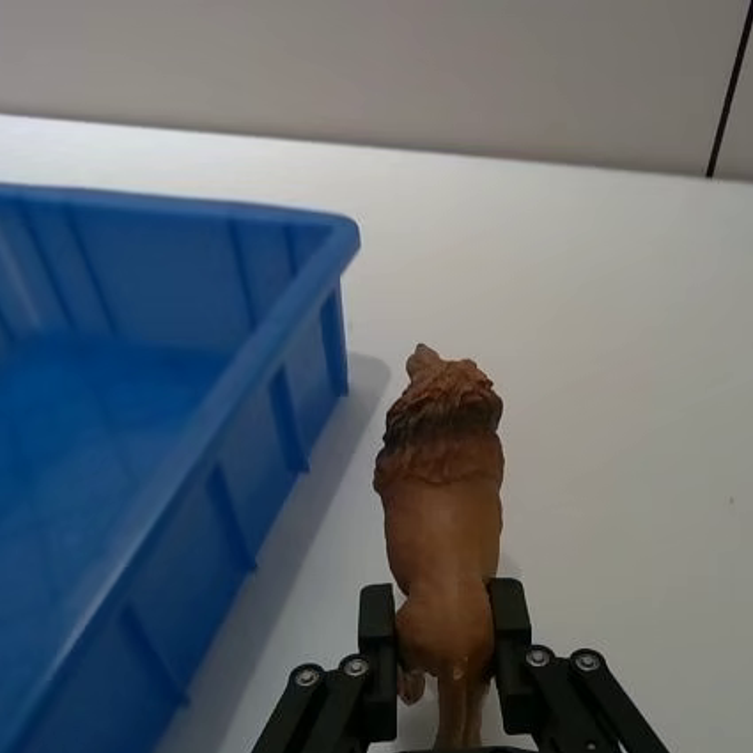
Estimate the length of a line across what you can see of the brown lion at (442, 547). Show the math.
Physical span ≈ 2.8 cm
Opposite edges: (384, 545), (499, 549)
Span in the image = sqrt((499 - 384)^2 + (549 - 545)^2) = 115 px
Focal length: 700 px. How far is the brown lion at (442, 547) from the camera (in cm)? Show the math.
Distance from the camera = focal length * physical span / span in the image = 700 * 2.8 / 115 = 17.0 cm
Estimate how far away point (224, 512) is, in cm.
20.2
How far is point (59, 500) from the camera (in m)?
0.253
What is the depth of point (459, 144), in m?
0.477
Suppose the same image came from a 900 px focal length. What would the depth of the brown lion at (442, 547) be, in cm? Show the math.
Distance from the camera = focal length * physical span / span in the image = 900 * 2.8 / 115 = 21.9 cm
